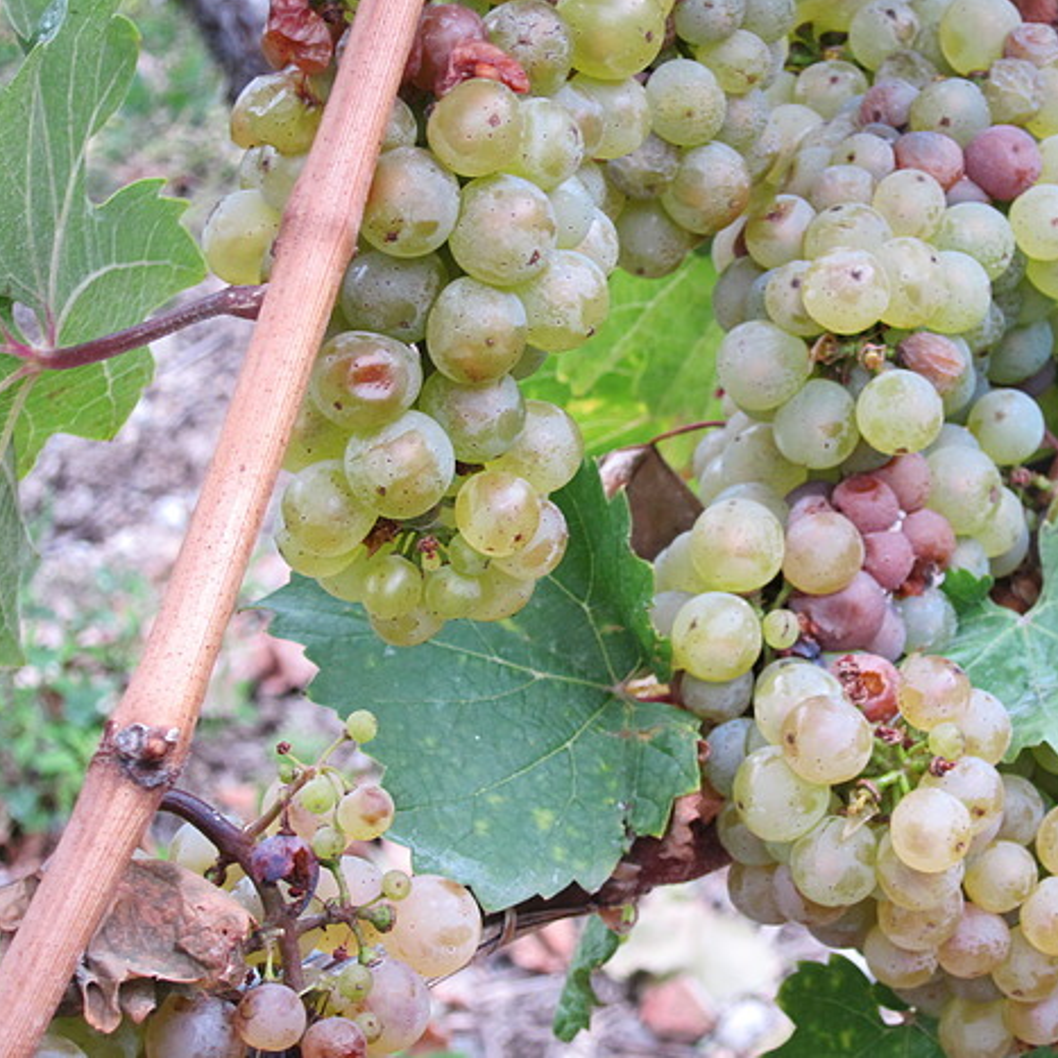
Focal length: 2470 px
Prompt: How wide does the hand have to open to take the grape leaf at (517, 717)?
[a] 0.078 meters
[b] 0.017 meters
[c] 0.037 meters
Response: a

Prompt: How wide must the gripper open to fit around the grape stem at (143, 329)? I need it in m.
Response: 0.003 meters

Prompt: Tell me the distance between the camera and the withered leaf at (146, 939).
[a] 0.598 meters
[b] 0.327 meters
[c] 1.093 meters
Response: b

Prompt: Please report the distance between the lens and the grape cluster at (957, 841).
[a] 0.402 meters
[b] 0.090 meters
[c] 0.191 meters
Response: a

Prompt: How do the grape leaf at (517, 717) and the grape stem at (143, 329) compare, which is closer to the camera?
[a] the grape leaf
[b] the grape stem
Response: b

